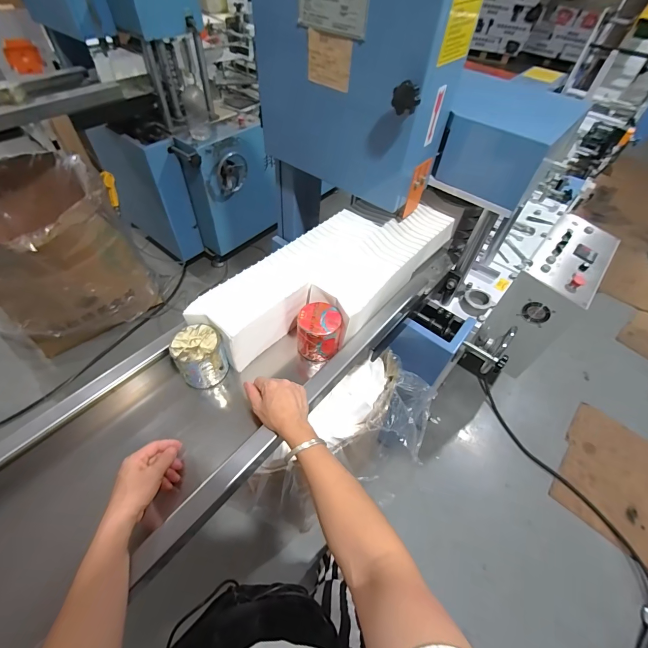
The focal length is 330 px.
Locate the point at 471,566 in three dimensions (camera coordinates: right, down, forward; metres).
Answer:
(0.532, 0.873, 1.171)

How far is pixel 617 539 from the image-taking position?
3.876 feet

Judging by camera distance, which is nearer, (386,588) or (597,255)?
(386,588)

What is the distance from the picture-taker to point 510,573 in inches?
45.24

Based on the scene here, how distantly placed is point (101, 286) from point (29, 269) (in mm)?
286

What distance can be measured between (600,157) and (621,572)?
7.532ft

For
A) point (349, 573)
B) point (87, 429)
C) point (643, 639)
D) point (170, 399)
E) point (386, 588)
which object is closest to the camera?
point (386, 588)

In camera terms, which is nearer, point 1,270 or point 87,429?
point 87,429

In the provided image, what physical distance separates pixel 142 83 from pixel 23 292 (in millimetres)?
998

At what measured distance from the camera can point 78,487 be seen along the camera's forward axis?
0.57 metres

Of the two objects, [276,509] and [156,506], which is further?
[276,509]

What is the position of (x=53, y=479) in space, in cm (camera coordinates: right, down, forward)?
(-46.2, 26.7, 55.1)

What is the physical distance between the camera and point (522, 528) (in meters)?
1.21

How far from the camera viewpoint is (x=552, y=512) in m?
1.23

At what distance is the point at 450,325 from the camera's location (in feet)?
3.13

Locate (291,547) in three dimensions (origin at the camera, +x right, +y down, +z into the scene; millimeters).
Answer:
(-118, 800, 1154)

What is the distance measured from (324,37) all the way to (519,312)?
104.4 cm

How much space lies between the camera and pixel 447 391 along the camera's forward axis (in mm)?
1554

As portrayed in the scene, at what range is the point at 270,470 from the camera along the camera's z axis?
731 millimetres

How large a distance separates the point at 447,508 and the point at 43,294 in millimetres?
1806

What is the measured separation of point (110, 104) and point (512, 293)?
1775 mm

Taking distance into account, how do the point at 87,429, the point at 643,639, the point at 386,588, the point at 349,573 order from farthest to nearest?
the point at 643,639
the point at 87,429
the point at 349,573
the point at 386,588

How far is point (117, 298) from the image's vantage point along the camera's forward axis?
159.8 cm
